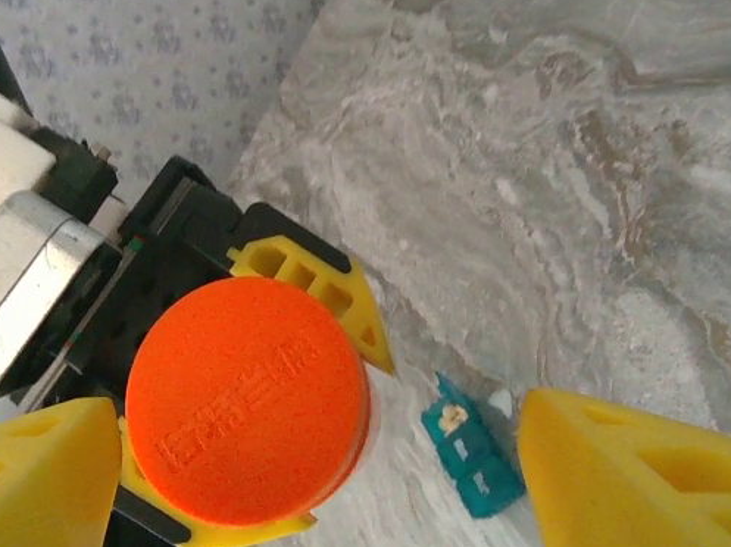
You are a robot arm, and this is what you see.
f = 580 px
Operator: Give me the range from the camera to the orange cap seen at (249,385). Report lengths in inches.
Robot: 4.5 in
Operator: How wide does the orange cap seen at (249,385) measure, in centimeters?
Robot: 4.7 cm
